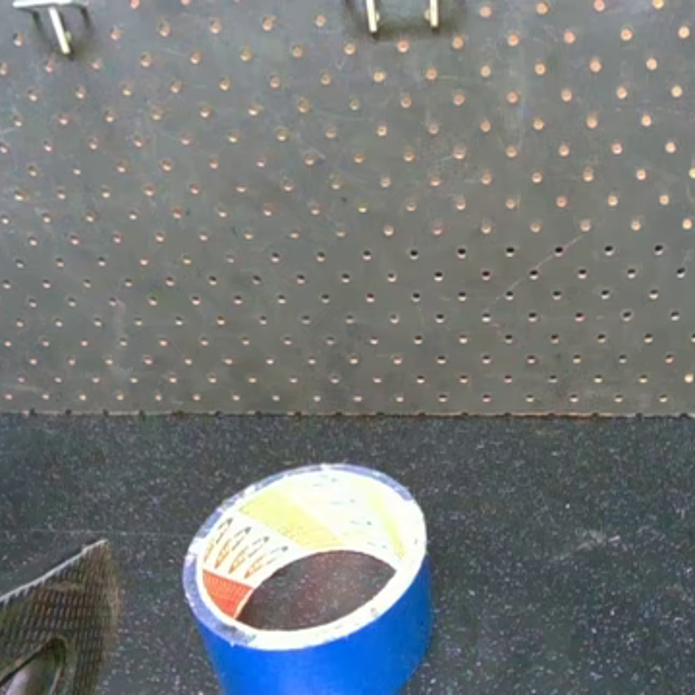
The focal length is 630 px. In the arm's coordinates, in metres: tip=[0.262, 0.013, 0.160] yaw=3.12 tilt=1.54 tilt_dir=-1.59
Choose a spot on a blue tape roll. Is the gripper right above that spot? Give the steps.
Blue tape roll: at (313, 580)
Going straight down, the gripper lands: below the image
Offset right in the image ≈ -0.057 m
Offset up in the image ≈ 0.127 m
Image right, in the arm's axes = (cos(yaw), sin(yaw)) = (cos(3.12), sin(3.12)) = (-1.000, 0.022)
Image up, in the arm's axes = (-sin(yaw), cos(yaw)) = (-0.022, -1.000)
Move = offset right × image right + offset up × image up = -0.057 × (-1.000, 0.022) + 0.127 × (-0.022, -1.000) = (0.054, -0.128) m
New position = tip + move = (0.262, 0.013) + (0.054, -0.128) = (0.316, -0.115) m
Length of the move = √(0.054² + (-0.128)²) = 0.139 m
Lined up (within 0.02 m)? 0.139 ≥ 0.02, so no
